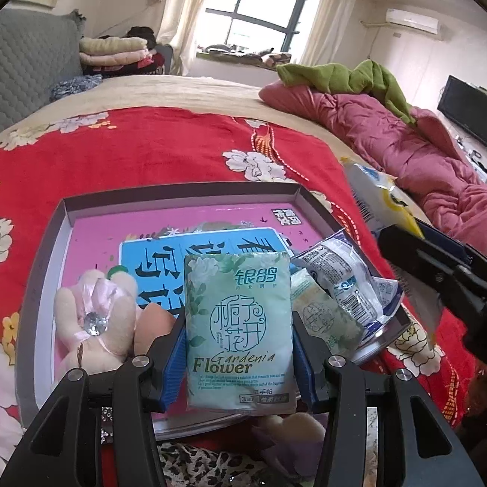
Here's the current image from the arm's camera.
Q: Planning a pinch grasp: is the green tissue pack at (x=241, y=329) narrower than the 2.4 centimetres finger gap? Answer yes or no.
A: No
